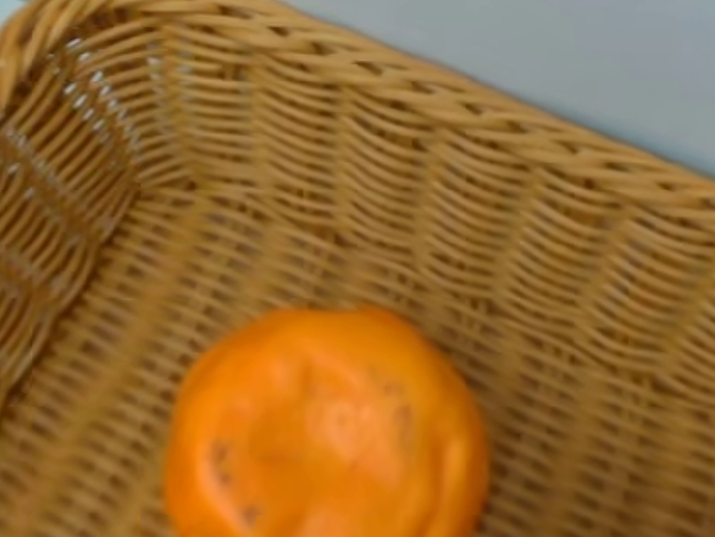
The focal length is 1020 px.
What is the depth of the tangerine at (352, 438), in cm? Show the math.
Real size ≈ 6.8 cm
Edges: (168, 438), (485, 438)
Apparent size = 485 - 168 = 317 px
Depth = focal length × real size / apparent size = 1020 × 6.8 / 317 = 21.9 cm
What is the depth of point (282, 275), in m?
0.294
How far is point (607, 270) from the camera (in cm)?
26.3
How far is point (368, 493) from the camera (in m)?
0.207
